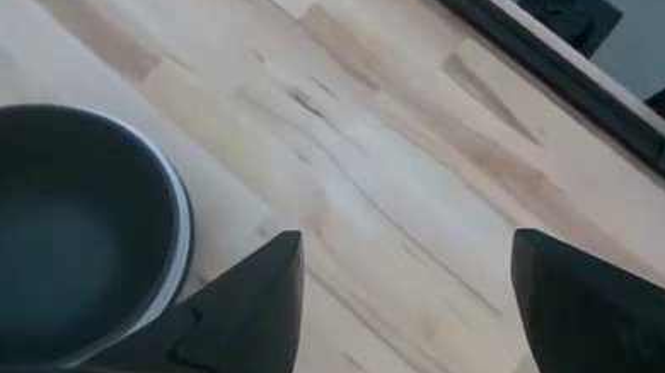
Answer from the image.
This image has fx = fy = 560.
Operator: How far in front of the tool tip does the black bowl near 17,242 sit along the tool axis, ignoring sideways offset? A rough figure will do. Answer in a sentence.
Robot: Projected onto the approach axis, the distance from the fingertips to the black bowl near 17,242 comes to 19 centimeters.
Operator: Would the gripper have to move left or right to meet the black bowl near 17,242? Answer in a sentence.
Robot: In the photo, the black bowl near 17,242 is found to the left of the gripper.
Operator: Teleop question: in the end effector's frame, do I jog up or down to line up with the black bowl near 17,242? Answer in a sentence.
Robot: For pointing at the black bowl near 17,242, the required vertical shift in the end effector's frame is down.
